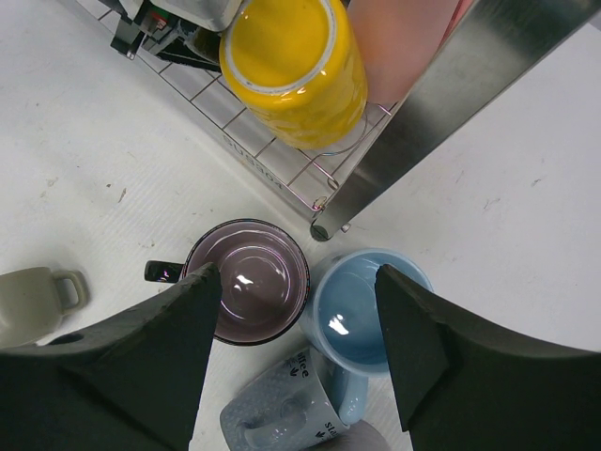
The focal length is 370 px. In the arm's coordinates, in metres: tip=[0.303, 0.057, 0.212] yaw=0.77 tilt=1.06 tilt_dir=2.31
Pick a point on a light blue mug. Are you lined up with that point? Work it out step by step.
Light blue mug: pixel (339, 321)
Spot straight below the gripper: (287, 284)
Gap right in the image ≈ 0.039 m
Gap up in the image ≈ -0.030 m
Image right, in the arm's axes = (cos(yaw), sin(yaw)) = (cos(0.77), sin(0.77)) = (0.718, 0.696)
Image up, in the arm's axes = (-sin(yaw), cos(yaw)) = (-0.696, 0.718)
Move = gap right × image right + gap up × image up = 0.039 × (0.718, 0.696) + (-0.030) × (-0.696, 0.718) = (0.049, 0.006) m
New position = tip + move = (0.303, 0.057) + (0.049, 0.006) = (0.352, 0.063) m
Length of the move = √(0.049² + 0.006²) = 0.049 m
Lined up (within 0.02 m)? 0.049 ≥ 0.02, so no
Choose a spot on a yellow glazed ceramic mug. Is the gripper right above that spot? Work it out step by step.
Yellow glazed ceramic mug: pixel (288, 52)
Spot straight below the gripper: (287, 284)
Gap right in the image ≈ -0.005 m
Gap up in the image ≈ 0.134 m
Image right, in the arm's axes = (cos(yaw), sin(yaw)) = (cos(0.77), sin(0.77)) = (0.718, 0.696)
Image up, in the arm's axes = (-sin(yaw), cos(yaw)) = (-0.696, 0.718)
Move = gap right × image right + gap up × image up = -0.005 × (0.718, 0.696) + 0.134 × (-0.696, 0.718) = (-0.097, 0.093) m
New position = tip + move = (0.303, 0.057) + (-0.097, 0.093) = (0.206, 0.150) m
Length of the move = √((-0.097)² + 0.093²) = 0.134 m
Lined up (within 0.02 m)? 0.134 ≥ 0.02, so no
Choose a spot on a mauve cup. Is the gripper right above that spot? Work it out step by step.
Mauve cup: pixel (264, 270)
Spot straight below the gripper: (287, 284)
Gap right in the image ≈ -0.021 m
Gap up in the image ≈ 0.012 m
Image right, in the arm's axes = (cos(yaw), sin(yaw)) = (cos(0.77), sin(0.77)) = (0.718, 0.696)
Image up, in the arm's axes = (-sin(yaw), cos(yaw)) = (-0.696, 0.718)
Move = gap right × image right + gap up × image up = -0.021 × (0.718, 0.696) + 0.012 × (-0.696, 0.718) = (-0.023, -0.006) m
New position = tip + move = (0.303, 0.057) + (-0.023, -0.006) = (0.280, 0.051) m
Length of the move = √((-0.023)² + (-0.006)²) = 0.024 m
Lined up (within 0.02 m)? 0.024 ≥ 0.02, so no
